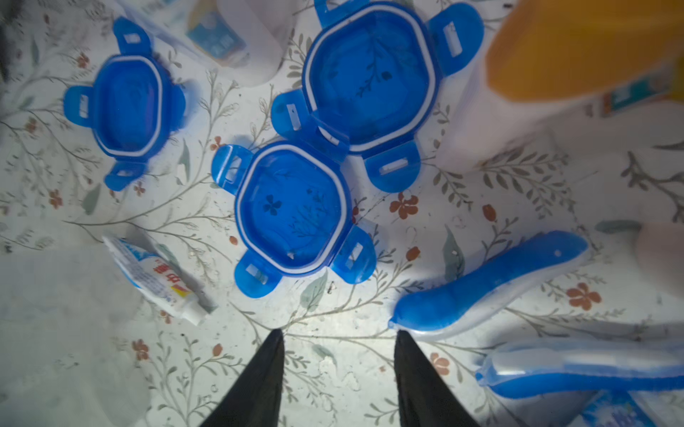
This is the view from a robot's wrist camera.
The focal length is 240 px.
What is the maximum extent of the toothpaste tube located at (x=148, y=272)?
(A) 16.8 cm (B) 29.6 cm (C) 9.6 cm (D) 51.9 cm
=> (C)
